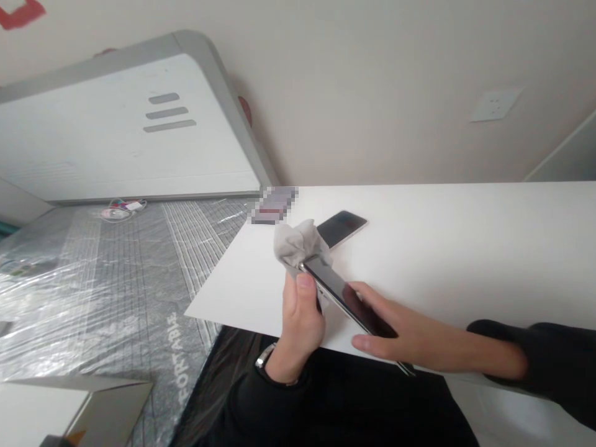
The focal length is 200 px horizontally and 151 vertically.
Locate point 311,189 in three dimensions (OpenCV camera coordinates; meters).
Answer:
(0.038, -0.120, 0.525)

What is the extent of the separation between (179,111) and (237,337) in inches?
33.62

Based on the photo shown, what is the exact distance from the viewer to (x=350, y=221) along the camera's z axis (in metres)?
0.402

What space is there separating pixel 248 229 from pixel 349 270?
252mm

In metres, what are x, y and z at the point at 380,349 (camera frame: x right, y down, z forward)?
(0.070, 0.142, 0.162)

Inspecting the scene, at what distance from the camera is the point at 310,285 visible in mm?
187

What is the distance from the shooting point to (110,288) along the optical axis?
65.6 cm

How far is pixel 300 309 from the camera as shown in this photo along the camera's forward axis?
0.188 m

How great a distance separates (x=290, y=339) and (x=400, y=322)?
11.2 centimetres

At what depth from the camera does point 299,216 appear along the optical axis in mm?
487

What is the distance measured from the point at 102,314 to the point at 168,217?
50.6cm

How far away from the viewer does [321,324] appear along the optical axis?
0.193m

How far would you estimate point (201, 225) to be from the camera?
0.810 meters

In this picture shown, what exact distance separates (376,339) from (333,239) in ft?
0.764

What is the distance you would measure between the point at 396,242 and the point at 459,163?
60.2cm

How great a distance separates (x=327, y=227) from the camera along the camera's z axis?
15.91 inches

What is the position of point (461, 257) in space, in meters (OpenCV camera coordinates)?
(0.279, 0.077, 0.328)

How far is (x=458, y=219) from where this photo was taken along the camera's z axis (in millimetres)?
388
